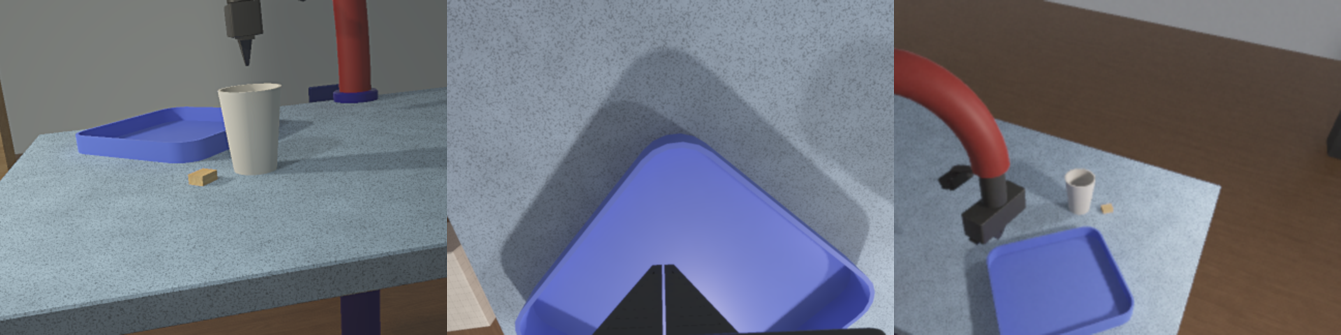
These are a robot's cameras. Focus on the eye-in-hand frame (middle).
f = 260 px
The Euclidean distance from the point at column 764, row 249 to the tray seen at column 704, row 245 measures 0.059 m.
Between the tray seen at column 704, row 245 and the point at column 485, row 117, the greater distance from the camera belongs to the tray seen at column 704, row 245.
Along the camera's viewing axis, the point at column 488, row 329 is 1.356 m out.
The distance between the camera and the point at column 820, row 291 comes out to 0.267 m.
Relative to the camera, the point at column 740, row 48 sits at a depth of 0.188 m.
